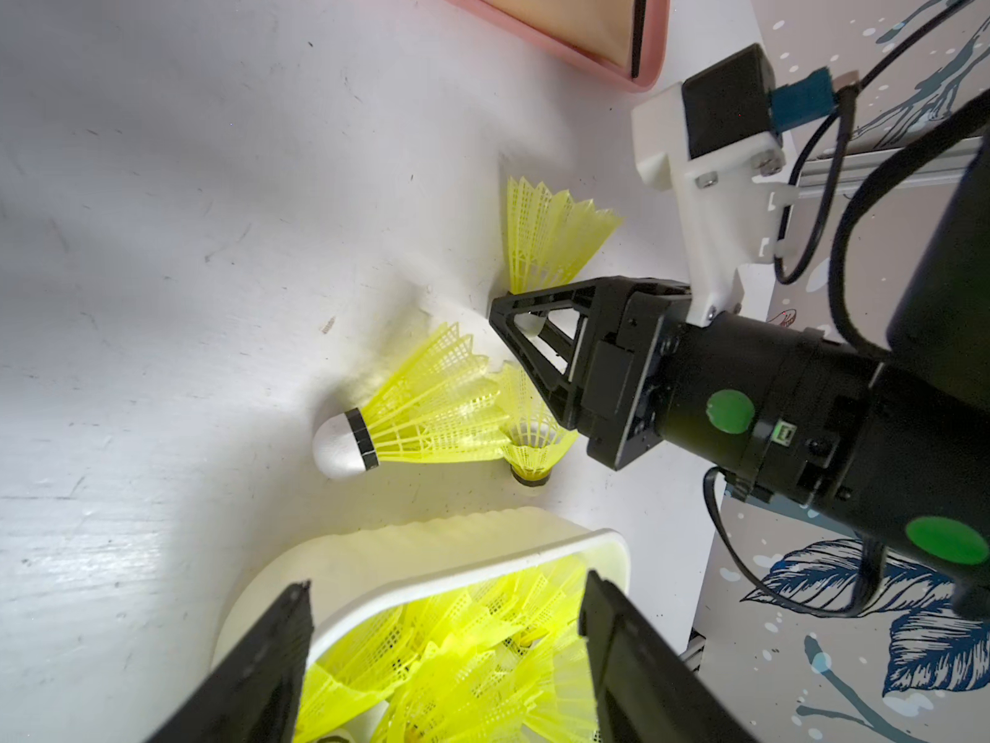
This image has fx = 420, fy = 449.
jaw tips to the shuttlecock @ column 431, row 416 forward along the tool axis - 9.0 centimeters
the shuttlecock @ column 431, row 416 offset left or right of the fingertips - 0.9 centimeters to the left
